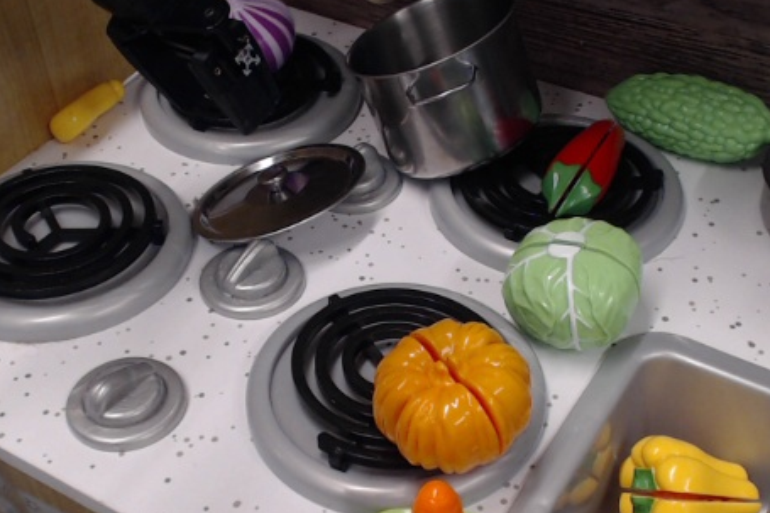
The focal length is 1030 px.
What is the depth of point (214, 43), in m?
0.443
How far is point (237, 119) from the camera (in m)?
0.478
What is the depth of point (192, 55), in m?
0.471
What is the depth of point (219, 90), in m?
0.458
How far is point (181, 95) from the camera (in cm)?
52.0
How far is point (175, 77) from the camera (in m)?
0.514
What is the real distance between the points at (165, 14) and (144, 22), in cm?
1.1
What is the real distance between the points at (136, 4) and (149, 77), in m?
0.064
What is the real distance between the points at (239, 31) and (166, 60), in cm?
7.3
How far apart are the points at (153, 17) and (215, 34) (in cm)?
2.9
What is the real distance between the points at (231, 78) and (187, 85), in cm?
7.4
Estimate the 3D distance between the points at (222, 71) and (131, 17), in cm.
5.2
